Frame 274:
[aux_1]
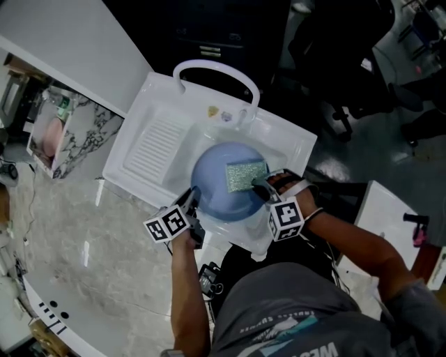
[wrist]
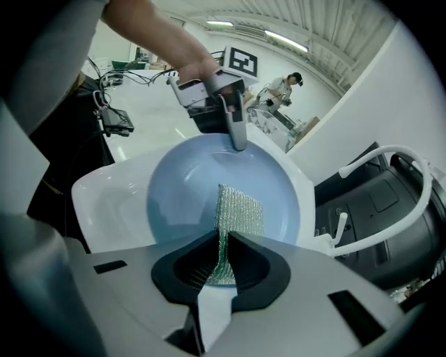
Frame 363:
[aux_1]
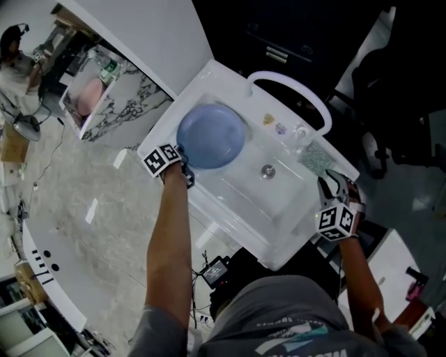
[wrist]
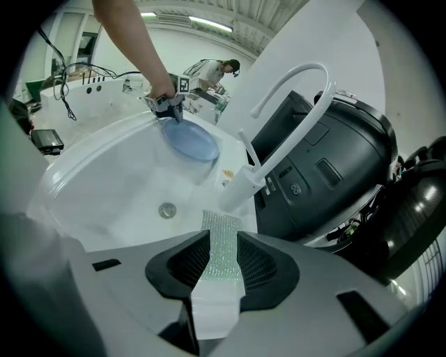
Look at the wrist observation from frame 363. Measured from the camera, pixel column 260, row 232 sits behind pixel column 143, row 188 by twenty-one centimetres.
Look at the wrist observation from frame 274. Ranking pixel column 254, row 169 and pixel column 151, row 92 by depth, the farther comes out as pixel column 151, row 92.
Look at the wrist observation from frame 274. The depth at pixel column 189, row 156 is eighteen centimetres.
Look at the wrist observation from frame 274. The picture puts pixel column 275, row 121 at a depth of one hundred four centimetres.
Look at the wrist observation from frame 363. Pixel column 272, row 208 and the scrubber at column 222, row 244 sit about forty-two centimetres from each other.
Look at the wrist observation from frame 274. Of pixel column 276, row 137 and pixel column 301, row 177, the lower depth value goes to pixel column 301, row 177.
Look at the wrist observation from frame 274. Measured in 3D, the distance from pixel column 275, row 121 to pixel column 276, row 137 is forty-three centimetres.
